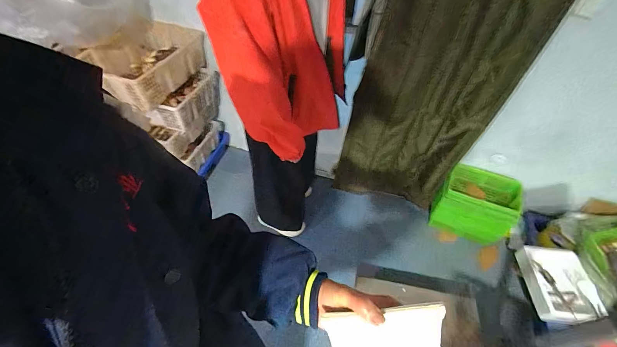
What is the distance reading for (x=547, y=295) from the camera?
120.9 centimetres

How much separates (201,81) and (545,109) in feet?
5.030

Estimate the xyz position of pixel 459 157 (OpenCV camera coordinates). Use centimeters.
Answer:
(72.1, -7.7, 135.2)

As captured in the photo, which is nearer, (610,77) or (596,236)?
(610,77)

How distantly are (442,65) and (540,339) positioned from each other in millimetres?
966

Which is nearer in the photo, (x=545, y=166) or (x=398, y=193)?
(x=545, y=166)

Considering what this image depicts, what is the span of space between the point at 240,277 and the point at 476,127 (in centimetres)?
120.6

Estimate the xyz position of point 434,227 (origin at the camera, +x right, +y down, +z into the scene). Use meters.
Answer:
(0.714, 0.309, 1.601)

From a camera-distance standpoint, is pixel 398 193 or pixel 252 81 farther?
pixel 398 193

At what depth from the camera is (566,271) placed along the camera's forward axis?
1231 mm

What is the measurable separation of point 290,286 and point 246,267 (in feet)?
0.205

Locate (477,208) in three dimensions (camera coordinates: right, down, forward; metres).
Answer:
(0.788, 0.163, 1.313)

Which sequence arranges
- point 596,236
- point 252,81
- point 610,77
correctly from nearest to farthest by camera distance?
1. point 252,81
2. point 610,77
3. point 596,236

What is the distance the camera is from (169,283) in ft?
0.775

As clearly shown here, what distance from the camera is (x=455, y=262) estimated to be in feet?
4.864

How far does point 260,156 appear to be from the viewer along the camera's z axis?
1843mm

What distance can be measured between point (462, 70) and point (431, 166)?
0.510 metres

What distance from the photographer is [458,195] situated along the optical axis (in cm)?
134.7

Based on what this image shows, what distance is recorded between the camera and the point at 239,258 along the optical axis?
37.1cm

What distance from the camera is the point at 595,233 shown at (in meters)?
1.224

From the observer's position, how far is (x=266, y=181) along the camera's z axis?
6.257ft

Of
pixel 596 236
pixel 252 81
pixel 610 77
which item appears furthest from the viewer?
pixel 596 236

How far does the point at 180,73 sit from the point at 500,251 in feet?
6.026
